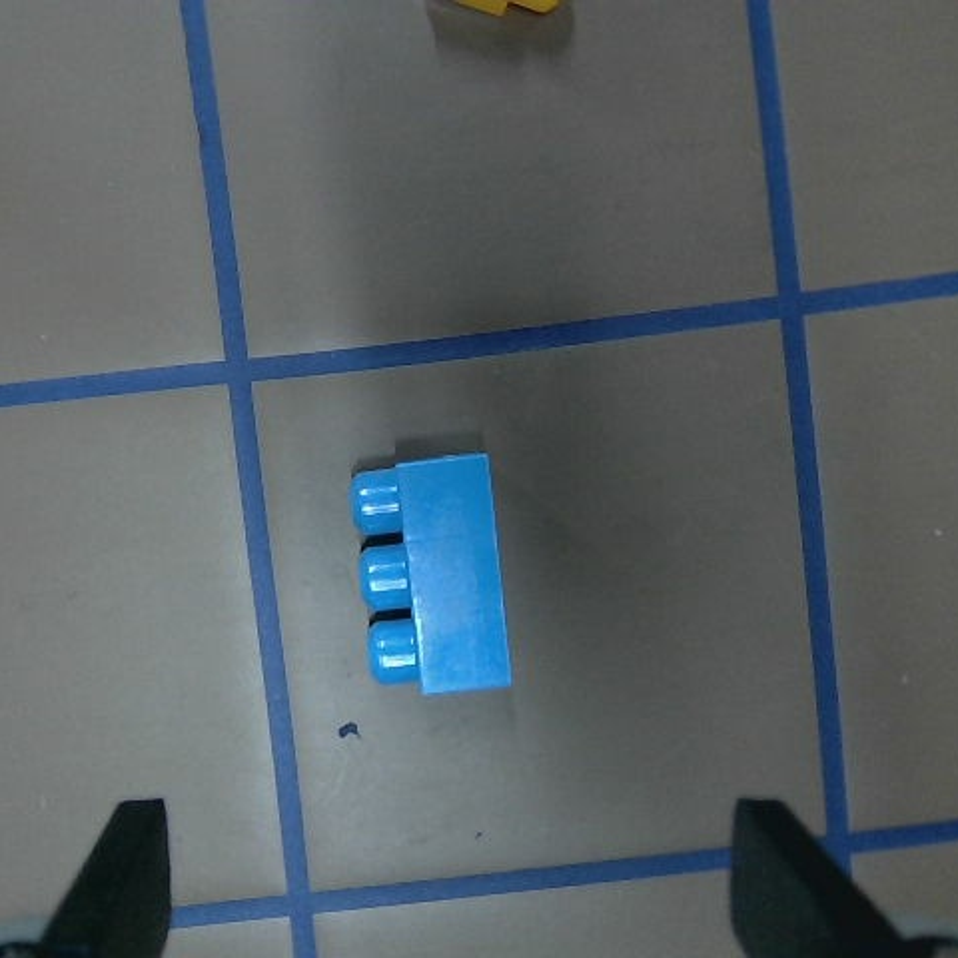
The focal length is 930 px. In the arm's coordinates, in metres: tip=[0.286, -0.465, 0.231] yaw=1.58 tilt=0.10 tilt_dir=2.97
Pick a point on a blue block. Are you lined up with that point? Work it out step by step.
Blue block: pixel (434, 579)
Where the gripper would land: (410, 619)
Error right in the image ≈ 0.010 m
Error up in the image ≈ 0.016 m
Image right, in the arm's axes = (cos(yaw), sin(yaw)) = (cos(1.58), sin(1.58)) = (-0.009, 1.000)
Image up, in the arm's axes = (-sin(yaw), cos(yaw)) = (-1.000, -0.009)
Move = error right × image right + error up × image up = 0.010 × (-0.009, 1.000) + 0.016 × (-1.000, -0.009) = (-0.016, 0.010) m
Goal = tip + move = (0.286, -0.465) + (-0.016, 0.010) = (0.270, -0.455) m
Distance to move = √((-0.016)² + 0.010²) = 0.019 m
Lined up (within 0.02 m)? 0.019 < 0.02, so yes
